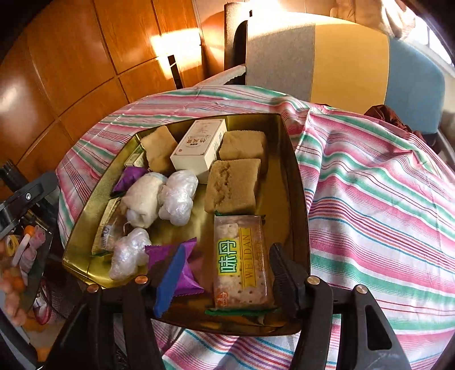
Query: Which side of the brown sponge cake block at (233,180), right or left in the image, would need padding to protect it from a sideways knock against the purple packet at (131,174)?
Result: Left
Query: If this photo were mirrored left-to-right, would the purple packet at (131,174) then appear to the left of the brown sponge cake block at (233,180)?
Result: No
